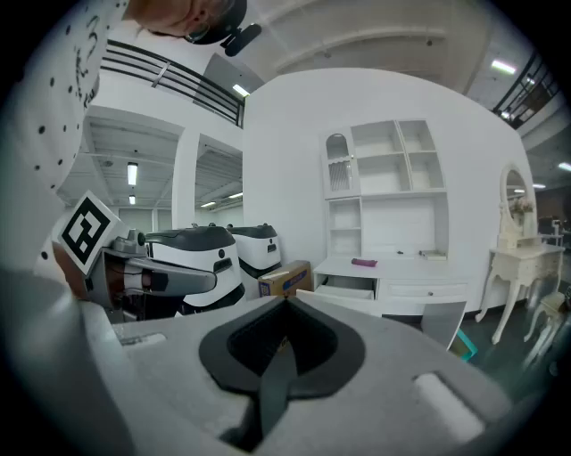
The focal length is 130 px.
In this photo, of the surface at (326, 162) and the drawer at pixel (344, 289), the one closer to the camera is the drawer at pixel (344, 289).
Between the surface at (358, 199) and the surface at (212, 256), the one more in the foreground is the surface at (212, 256).
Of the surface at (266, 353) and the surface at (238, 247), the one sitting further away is the surface at (238, 247).
